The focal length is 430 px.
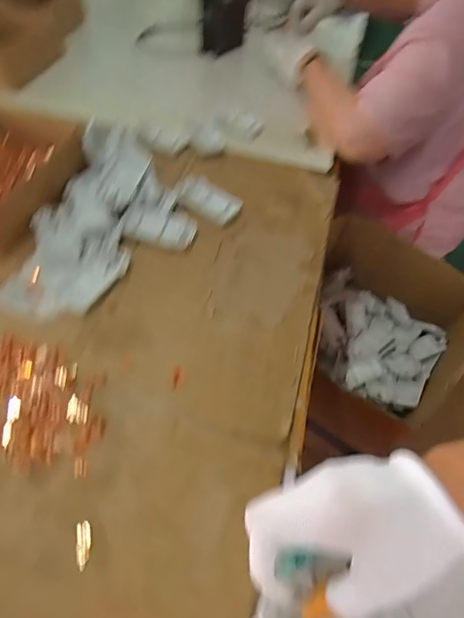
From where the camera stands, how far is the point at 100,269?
0.51 metres

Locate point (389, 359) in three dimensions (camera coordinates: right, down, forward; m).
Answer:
(0.283, 0.090, 0.782)

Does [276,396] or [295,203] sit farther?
[295,203]

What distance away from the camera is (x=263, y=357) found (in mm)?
467

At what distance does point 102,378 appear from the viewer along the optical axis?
427 millimetres

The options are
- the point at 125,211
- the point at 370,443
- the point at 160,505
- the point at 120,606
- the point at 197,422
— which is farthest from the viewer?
the point at 370,443

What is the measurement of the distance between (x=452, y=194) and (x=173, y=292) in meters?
0.59

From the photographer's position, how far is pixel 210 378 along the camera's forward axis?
442 mm

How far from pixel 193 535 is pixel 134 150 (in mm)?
508

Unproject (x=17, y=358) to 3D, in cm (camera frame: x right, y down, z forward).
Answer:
(-21.2, 4.9, 42.9)

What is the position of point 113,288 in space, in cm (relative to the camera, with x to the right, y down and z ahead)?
(-13.7, -2.3, 50.1)

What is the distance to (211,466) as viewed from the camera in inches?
15.35

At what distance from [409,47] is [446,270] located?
1.202 feet

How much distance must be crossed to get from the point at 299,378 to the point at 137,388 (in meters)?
0.16

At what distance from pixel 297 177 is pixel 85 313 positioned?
1.197 feet

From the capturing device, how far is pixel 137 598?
0.33 meters

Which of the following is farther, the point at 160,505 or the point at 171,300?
the point at 171,300

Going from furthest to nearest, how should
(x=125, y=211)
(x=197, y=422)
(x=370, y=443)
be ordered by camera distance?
(x=370, y=443) → (x=125, y=211) → (x=197, y=422)

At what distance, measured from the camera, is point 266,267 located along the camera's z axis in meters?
0.55

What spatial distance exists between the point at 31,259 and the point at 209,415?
280 millimetres

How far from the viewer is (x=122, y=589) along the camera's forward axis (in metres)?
0.33

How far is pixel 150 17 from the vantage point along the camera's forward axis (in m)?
1.17

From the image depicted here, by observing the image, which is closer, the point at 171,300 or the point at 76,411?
the point at 76,411
